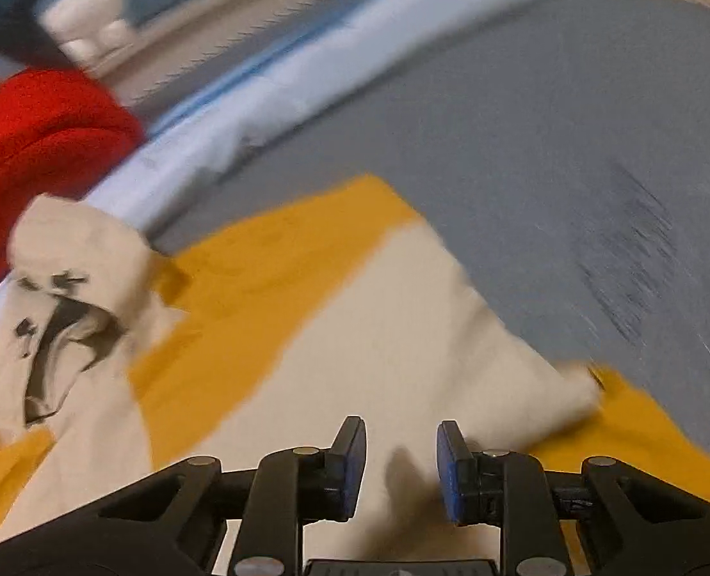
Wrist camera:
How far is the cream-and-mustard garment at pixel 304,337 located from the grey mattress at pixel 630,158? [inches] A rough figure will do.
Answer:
11 inches.
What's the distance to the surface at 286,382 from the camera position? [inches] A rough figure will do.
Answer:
11 inches.
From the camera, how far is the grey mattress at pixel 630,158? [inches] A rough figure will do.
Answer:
13 inches.
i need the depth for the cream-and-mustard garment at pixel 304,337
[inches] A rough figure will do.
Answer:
12 inches.
